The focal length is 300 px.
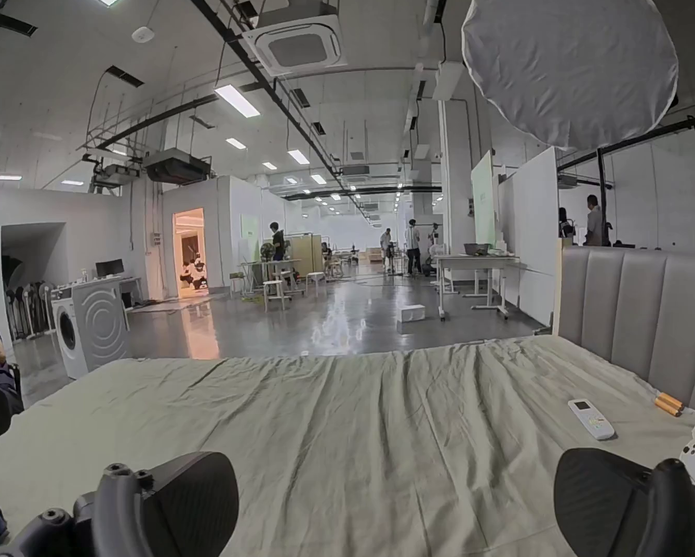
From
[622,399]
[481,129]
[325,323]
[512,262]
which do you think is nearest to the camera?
[622,399]

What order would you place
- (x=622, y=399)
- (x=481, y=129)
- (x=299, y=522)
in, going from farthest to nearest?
(x=481, y=129) > (x=622, y=399) > (x=299, y=522)

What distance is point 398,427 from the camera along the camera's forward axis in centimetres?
53.0

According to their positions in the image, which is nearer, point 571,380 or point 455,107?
point 571,380

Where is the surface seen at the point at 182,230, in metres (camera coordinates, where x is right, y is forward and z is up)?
(-4.488, 7.245, 1.369)

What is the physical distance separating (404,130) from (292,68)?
178.15 inches

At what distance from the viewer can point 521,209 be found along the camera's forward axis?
300.9 cm

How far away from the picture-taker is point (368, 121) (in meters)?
7.116

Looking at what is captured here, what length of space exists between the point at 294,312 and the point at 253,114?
11.712 feet

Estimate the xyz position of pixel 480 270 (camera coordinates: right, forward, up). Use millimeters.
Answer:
(2326, 4848, 176)

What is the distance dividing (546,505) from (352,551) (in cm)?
27.4

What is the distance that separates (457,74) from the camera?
3.441 meters

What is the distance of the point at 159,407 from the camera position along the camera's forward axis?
0.663 metres

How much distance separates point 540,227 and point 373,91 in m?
5.568

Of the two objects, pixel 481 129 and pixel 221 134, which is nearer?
pixel 481 129

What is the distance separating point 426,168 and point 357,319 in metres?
5.211

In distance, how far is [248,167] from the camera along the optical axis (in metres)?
7.749

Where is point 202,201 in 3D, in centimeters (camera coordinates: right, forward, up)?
(-377.8, 701.0, 204.2)

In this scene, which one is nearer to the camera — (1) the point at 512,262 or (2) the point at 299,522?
(2) the point at 299,522

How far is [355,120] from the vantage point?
713.8cm

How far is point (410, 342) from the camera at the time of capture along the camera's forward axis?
2564mm

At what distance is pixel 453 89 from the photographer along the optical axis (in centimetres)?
396.2

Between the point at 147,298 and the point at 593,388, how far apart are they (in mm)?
8169
